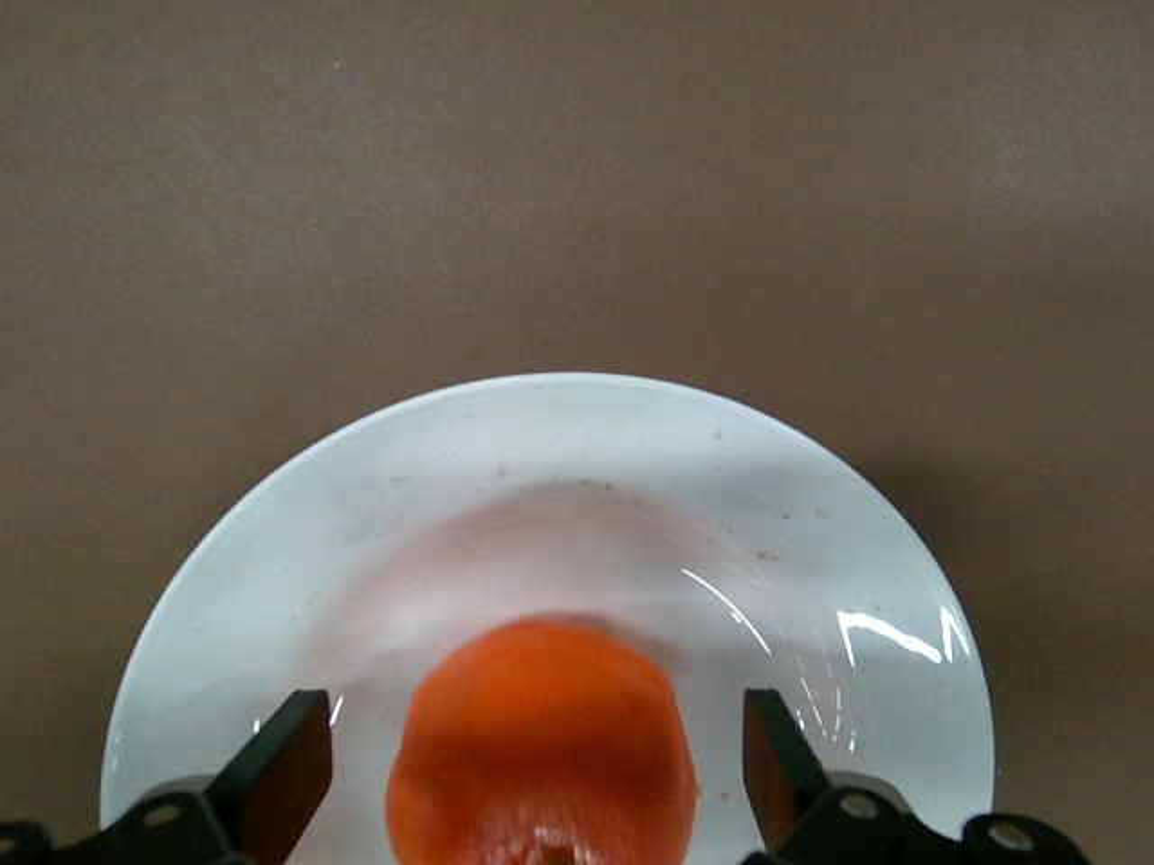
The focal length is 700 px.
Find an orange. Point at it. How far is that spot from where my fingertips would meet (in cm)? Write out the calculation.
Where the fingertips would meet: at (539, 704), depth: about 16.4 cm
Orange: at (543, 743), depth: about 15.6 cm
Forward = object depth - fingertip depth = 15.6 - 16.4 = -0.8 cm
Right of the fingertips: about 0.2 cm
Down from the fingertips: about 0.6 cm
Straight-line distance = sqrt(forward^2 + right^2 + down^2) = sqrt((-0.8)^2 + 0.2^2 + 0.6^2) = 1.0 cm
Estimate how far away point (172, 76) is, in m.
0.176
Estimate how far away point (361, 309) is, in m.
0.189
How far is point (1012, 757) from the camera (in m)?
0.223
